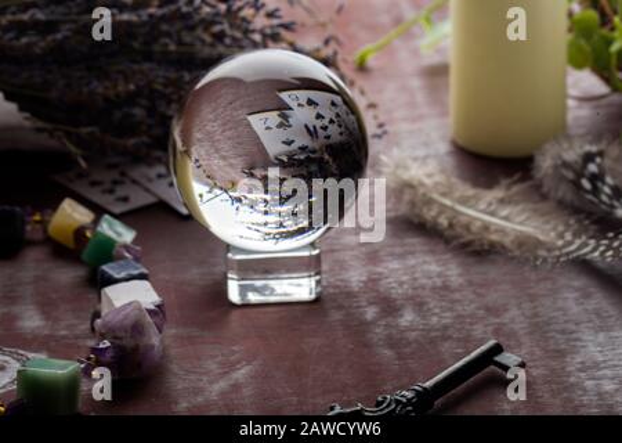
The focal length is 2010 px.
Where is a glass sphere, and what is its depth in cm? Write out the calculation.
Position in the image: (266, 148)
Edge pixels: (223, 240), (308, 57)
Size in the image = √((308 - 223)² + (240 - 57)²) = 202 px
Actual size ≈ 6.2 cm
Depth = focal length × actual size / size in the image = 2010 × 6.2 / 202 = 61.7 cm
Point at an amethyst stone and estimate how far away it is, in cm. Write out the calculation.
Position in the image: (130, 341)
Edge pixels: (116, 308), (145, 374)
Size in the image = √((145 - 116)² + (374 - 308)²) = 72 px
Actual size ≈ 2.2 cm
Depth = focal length × actual size / size in the image = 2010 × 2.2 / 72 = 61.4 cm
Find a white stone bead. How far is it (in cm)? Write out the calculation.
Position in the image: (129, 295)
Edge pixels: (101, 298), (156, 292)
Size in the image = √((156 - 101)² + (298 - 292)²) = 55 px
Actual size ≈ 1.7 cm
Depth = focal length × actual size / size in the image = 2010 × 1.7 / 55 = 62.1 cm
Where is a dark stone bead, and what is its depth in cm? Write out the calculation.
Position in the image: (120, 273)
Edge pixels: (97, 277), (145, 269)
Size in the image = √((145 - 97)² + (277 - 269)²) = 49 px
Actual size ≈ 1.6 cm
Depth = focal length × actual size / size in the image = 2010 × 1.6 / 49 = 65.6 cm
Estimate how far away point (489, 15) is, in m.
0.72
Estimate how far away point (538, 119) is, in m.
0.74
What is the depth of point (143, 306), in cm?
61.5
